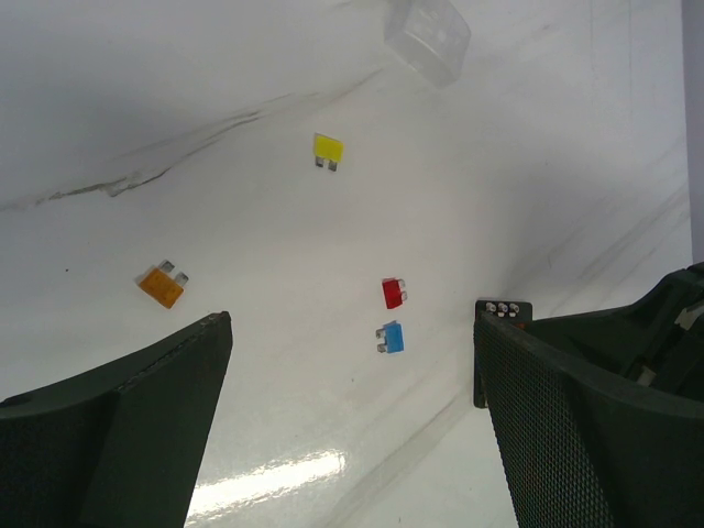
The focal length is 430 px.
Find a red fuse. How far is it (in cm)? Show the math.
Location: (394, 286)
Edges: (392, 278), (397, 305)
Apparent span = √((397 - 392)² + (305 - 278)²) = 27 px
True span ≈ 1.9 cm
Distance = focal length × true span / apparent span = 430 × 1.9 / 27 = 30.3 cm
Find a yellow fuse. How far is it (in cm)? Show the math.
Location: (328, 149)
Edges: (328, 138), (328, 167)
Apparent span = 167 - 138 = 29 px
True span ≈ 1.9 cm
Distance = focal length × true span / apparent span = 430 × 1.9 / 29 = 28.2 cm
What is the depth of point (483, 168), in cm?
36.0
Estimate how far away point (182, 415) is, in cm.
11.5
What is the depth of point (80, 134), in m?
0.202
